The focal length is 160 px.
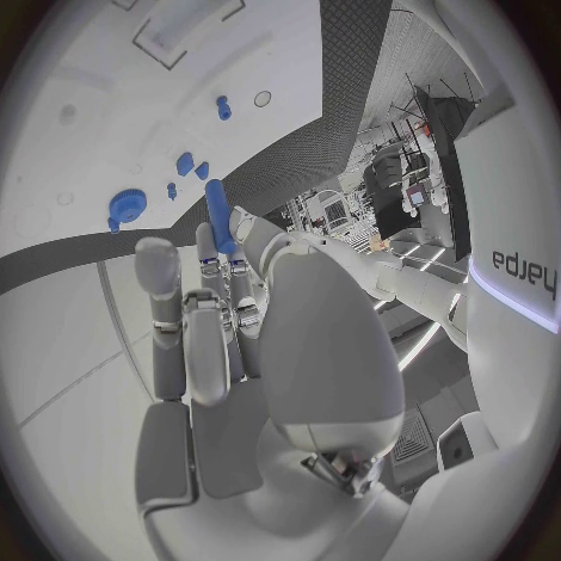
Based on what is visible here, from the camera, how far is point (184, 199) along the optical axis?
0.277 meters

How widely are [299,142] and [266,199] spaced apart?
0.841ft

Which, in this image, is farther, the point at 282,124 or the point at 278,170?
the point at 278,170

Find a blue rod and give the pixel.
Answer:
[221,217]

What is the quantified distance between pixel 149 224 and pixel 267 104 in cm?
30.6

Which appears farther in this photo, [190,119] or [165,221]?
[165,221]

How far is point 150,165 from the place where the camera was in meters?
0.149

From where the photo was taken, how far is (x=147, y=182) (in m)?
0.170

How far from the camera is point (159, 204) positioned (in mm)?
236

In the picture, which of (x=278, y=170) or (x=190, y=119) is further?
(x=278, y=170)

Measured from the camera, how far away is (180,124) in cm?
12.6

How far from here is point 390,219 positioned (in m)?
2.614

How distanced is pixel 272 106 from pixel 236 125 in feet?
0.172

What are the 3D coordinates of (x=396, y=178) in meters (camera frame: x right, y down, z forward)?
(1.415, -0.983, 1.501)

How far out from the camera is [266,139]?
9.07 inches

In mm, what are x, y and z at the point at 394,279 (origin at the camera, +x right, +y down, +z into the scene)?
(326, -1, 394)

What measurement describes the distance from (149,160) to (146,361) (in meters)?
1.077

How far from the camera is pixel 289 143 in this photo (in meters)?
0.278
